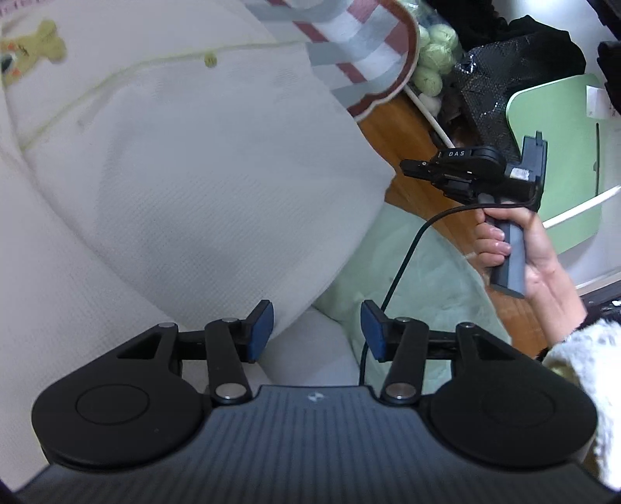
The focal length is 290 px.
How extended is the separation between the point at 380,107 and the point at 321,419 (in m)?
0.549

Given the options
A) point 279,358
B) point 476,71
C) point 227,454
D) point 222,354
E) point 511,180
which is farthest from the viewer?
point 476,71

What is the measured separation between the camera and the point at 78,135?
166 mm

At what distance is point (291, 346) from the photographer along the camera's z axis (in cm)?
21.2

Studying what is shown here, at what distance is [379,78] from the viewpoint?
53.8 cm

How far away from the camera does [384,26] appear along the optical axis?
46.8 centimetres

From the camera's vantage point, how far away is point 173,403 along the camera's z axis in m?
0.055

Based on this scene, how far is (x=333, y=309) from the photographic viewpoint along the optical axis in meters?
0.244

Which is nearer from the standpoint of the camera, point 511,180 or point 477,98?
point 511,180

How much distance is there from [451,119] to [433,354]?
648 millimetres

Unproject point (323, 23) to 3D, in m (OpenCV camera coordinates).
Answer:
(0.032, -0.507, 0.526)

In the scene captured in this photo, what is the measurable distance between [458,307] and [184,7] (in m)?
0.547

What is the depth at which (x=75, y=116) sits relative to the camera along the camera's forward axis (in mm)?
168

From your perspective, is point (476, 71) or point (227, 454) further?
point (476, 71)

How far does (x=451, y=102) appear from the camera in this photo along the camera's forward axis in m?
0.550

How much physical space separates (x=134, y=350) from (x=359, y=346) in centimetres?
19.5

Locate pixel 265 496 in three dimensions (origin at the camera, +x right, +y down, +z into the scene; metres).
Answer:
(-0.007, 0.040, 0.033)

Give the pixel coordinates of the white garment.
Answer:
(186, 186)
